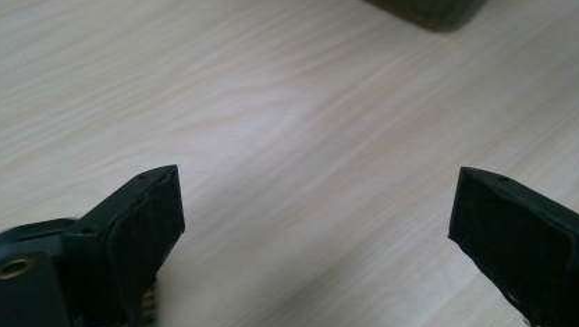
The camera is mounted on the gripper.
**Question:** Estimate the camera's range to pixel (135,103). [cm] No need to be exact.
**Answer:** 18

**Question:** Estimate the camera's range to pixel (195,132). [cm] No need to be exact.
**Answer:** 17

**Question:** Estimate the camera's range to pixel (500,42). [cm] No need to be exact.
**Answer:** 21

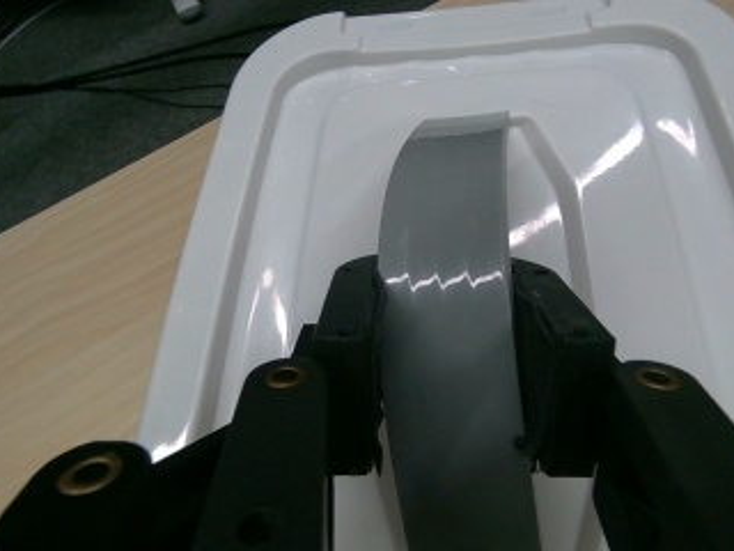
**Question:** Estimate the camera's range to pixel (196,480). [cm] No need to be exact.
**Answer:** 7

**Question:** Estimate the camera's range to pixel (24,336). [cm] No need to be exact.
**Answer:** 31

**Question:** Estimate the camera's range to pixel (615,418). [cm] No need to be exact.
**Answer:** 7

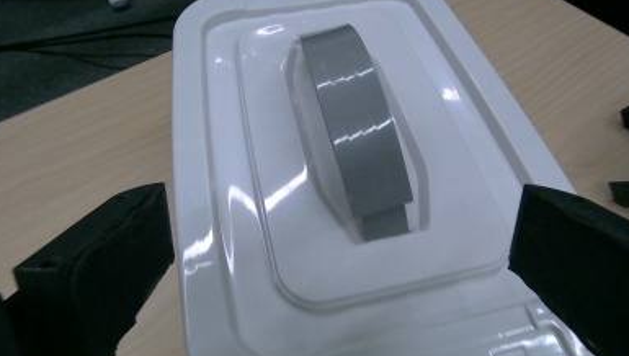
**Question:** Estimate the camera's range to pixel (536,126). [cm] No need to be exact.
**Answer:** 34

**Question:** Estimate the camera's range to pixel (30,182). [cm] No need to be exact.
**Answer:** 30

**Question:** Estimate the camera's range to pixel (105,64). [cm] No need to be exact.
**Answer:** 125

